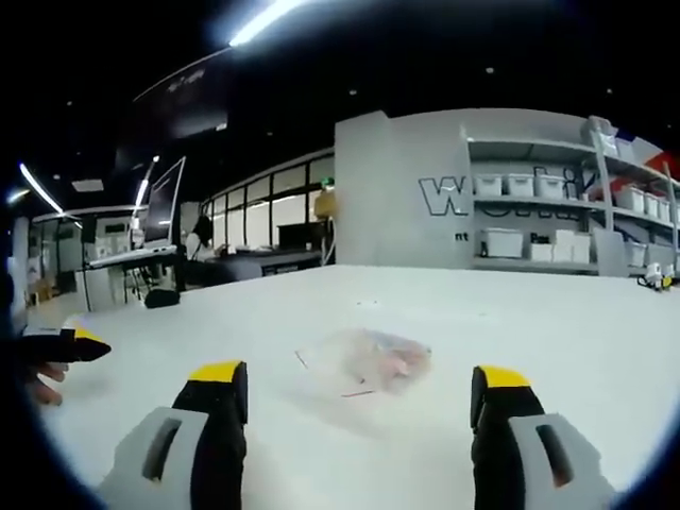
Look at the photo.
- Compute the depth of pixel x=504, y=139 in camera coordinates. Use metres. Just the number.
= 1.47
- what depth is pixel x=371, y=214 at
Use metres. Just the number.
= 2.68
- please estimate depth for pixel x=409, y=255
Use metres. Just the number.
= 2.60
